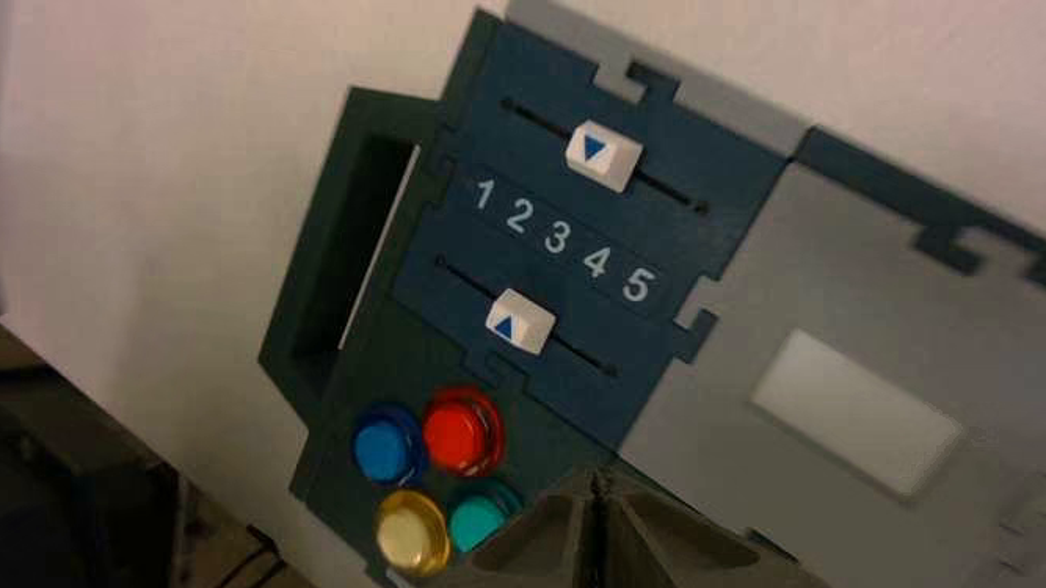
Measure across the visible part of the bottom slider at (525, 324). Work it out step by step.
Physical span: about 2.0 cm
Endpoints: (492, 307), (549, 336)
Span in pixels = sqrt((549 - 492)^2 + (336 - 307)^2) = 64 px
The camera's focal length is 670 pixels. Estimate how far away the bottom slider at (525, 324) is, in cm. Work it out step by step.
Depth = focal length * physical span / span in pixels = 670 * 2.0 / 64 = 20.9 cm
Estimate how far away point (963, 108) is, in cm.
23.1
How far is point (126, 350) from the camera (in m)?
0.447
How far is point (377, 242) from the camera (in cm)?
26.5
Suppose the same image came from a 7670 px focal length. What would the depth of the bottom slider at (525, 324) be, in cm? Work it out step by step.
Depth = focal length * physical span / span in pixels = 7670 * 2.0 / 64 = 239.7 cm
